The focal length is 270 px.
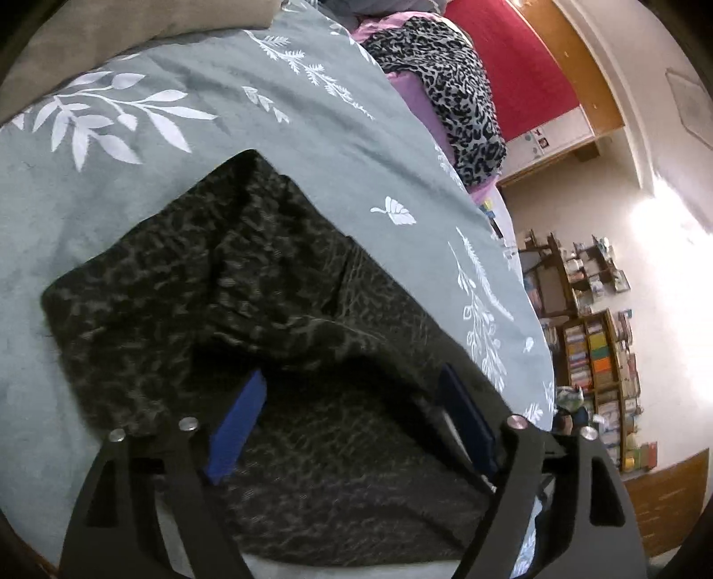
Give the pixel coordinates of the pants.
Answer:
(250,312)

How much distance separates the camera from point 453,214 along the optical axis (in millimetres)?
507

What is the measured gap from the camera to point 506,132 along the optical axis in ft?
8.012

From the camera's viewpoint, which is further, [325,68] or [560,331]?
[560,331]

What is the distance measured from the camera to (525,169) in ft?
10.171

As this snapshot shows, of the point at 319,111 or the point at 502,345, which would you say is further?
the point at 502,345

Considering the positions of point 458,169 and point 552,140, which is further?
point 552,140

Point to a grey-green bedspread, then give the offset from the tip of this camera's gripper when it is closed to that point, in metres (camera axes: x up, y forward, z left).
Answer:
(187, 178), offset (0.116, 0.025, 0.115)

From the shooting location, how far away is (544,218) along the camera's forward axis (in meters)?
3.540

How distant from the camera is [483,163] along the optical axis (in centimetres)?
81.9

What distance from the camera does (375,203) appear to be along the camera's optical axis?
1.070ft

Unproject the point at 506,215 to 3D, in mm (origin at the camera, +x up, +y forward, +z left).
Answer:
(727, 2163, -1416)

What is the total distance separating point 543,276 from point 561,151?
6.061ft

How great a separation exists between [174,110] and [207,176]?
8.3cm

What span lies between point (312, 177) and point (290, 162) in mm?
28

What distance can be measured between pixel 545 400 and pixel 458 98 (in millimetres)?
1098

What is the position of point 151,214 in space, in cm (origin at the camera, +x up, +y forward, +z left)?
(5.0, 13.2, 12.5)

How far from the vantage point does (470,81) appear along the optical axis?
0.715m

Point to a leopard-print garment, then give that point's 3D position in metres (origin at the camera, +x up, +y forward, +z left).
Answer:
(450, 89), at (0.682, 0.681, -0.326)

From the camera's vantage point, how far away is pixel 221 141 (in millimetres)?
181
